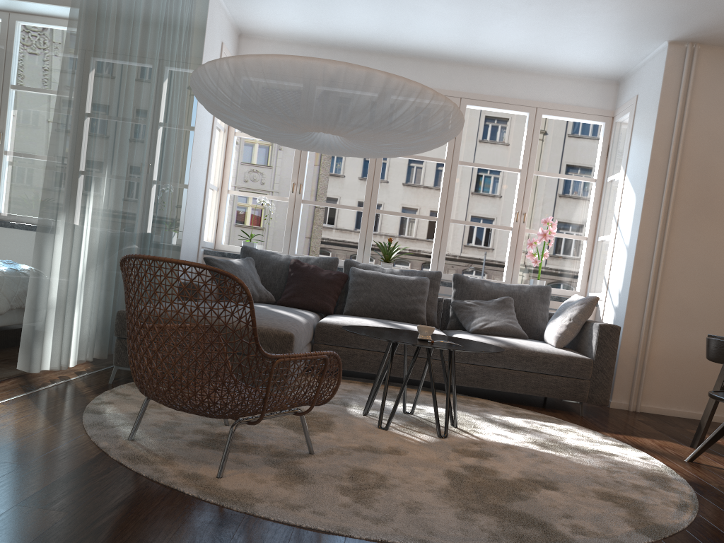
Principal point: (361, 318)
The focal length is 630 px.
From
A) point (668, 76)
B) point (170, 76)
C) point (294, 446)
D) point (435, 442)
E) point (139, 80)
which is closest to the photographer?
point (294, 446)

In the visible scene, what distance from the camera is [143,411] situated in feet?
7.81

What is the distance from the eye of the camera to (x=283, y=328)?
3.38m

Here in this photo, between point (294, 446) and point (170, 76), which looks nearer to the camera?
point (294, 446)

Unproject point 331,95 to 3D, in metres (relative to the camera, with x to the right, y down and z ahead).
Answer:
(-0.14, -0.99, 2.79)

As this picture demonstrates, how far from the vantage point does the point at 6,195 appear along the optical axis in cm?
255

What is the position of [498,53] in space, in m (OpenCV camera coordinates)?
(1.16, -2.26, 5.32)

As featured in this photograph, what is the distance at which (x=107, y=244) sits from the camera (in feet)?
11.6

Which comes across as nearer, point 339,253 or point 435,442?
point 435,442

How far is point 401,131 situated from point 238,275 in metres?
2.11

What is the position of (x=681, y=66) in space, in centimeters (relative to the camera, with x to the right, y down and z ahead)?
(239, -188, 468)

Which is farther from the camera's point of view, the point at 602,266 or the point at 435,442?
the point at 602,266

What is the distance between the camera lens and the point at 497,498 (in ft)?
7.51

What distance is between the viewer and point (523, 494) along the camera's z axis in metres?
2.36

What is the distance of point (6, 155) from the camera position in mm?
2514

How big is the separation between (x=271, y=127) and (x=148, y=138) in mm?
1130

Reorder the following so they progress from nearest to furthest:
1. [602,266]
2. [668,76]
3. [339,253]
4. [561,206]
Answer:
[668,76], [602,266], [561,206], [339,253]

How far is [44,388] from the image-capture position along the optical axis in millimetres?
3044

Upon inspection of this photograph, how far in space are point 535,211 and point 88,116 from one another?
54082 millimetres

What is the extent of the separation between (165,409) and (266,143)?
6253cm

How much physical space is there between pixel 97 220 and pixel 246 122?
0.97 m

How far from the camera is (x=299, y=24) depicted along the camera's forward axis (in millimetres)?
5270

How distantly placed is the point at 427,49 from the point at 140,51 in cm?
272
